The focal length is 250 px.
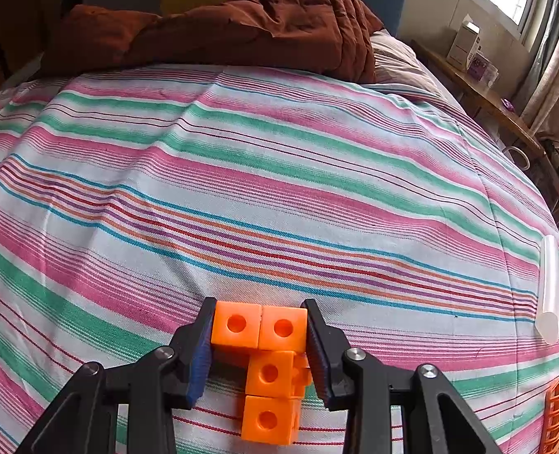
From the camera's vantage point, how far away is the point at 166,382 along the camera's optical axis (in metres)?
0.06

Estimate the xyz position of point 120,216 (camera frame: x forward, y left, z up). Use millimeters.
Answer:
(125, 91, 7)

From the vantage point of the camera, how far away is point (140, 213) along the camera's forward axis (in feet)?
0.43

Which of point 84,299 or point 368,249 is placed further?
point 368,249

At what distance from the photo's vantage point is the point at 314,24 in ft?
0.80

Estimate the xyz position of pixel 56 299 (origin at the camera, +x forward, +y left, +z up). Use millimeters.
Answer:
(91, 117, -38)

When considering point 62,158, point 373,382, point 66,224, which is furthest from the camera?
point 62,158

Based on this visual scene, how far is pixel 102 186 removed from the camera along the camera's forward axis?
135 mm

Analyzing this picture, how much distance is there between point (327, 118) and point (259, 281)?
163mm

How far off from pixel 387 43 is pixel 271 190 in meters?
0.46

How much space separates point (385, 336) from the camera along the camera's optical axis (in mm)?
119

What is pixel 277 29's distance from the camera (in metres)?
0.24

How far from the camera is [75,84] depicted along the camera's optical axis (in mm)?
191

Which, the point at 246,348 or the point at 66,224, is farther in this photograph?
the point at 66,224

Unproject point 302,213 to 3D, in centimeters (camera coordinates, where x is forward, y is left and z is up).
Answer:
(15.3, -1.4, 0.8)

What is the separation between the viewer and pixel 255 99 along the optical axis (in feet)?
0.70

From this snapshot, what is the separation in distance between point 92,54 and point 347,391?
1.275 ft

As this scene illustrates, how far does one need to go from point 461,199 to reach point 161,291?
0.26 m

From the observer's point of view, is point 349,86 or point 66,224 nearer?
point 66,224

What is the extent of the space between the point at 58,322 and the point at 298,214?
0.15 metres

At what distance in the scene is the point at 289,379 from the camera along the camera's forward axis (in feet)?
0.28

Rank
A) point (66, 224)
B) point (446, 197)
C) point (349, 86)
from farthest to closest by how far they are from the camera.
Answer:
point (349, 86), point (446, 197), point (66, 224)

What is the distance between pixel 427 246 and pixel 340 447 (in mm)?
139
